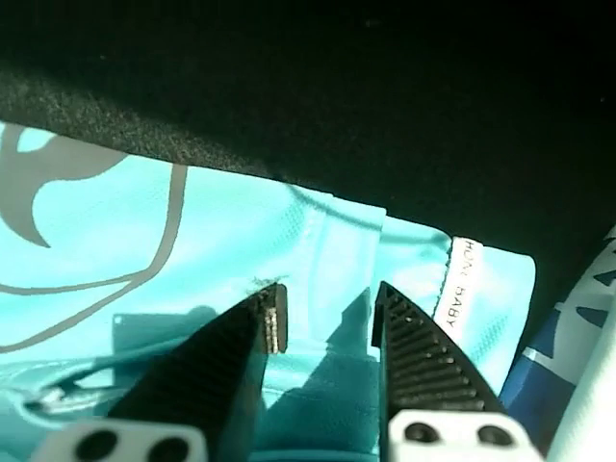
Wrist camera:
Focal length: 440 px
Query: The surface at <58, 392> to the black bench at pixel <192, 106>, how far? In cm, please.
Result: The black bench at pixel <192, 106> lies at a distance from the surface at <58, 392> of about 10 cm.
Query: Distance from camera to the black bench at pixel <192, 106>: does it exceed 9 cm? (Y/N)
Result: Y
Query: The surface at <332, 305>: less than 30 cm from camera? (Y/N)
Result: Y
Query: Distance of the surface at <235, 163> from the lens? In cm, please.
Result: The surface at <235, 163> lies at roughly 15 cm from the camera.
Query: Measured from the camera, is the surface at <219, 389> farther than the surface at <423, 227>? (Y/N)
Result: N
Query: What depth does the camera see the surface at <58, 392> at? In cm, please.
Result: The surface at <58, 392> is at a depth of 14 cm.
Query: Tell me the distance between the camera and the surface at <432, 117>. In cm, please.
Result: As far as I can tell, the surface at <432, 117> is 16 cm from the camera.
